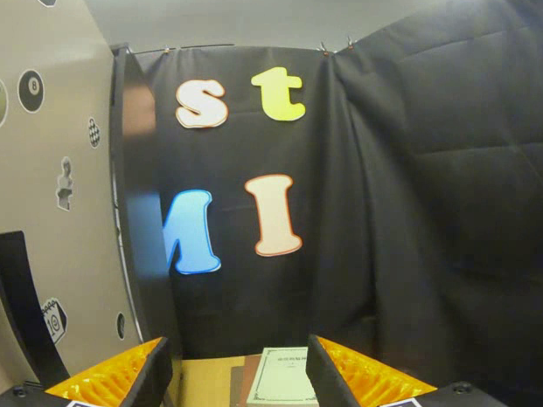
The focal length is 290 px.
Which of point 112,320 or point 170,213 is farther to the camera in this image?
point 170,213

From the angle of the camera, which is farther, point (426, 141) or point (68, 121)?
point (426, 141)

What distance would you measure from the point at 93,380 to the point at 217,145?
0.921 m

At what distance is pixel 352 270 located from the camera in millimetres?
920

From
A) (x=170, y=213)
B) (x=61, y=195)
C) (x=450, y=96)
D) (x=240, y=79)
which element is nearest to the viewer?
(x=61, y=195)

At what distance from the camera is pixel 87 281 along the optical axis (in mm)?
254

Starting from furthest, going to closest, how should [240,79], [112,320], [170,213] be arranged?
[240,79]
[170,213]
[112,320]

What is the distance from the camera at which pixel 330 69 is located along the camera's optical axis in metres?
1.064

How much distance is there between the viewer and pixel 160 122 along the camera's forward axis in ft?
2.815

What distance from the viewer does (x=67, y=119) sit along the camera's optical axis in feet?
0.784

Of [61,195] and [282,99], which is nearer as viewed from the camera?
[61,195]

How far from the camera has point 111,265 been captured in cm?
33.3

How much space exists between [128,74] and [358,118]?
797 mm

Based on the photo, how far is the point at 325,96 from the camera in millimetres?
1053

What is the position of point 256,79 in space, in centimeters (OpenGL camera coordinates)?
(-4.5, 56.5, -101.5)

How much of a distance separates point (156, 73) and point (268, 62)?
0.459m

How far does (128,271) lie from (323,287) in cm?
73.2

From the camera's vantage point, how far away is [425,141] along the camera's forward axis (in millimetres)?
716

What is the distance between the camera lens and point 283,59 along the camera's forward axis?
3.472ft

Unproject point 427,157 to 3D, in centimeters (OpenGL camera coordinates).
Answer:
(45.2, 15.7, -71.1)

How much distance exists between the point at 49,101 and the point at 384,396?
353 millimetres

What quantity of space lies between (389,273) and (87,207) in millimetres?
821

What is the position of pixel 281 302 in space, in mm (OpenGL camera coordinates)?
(44, -392, -925)
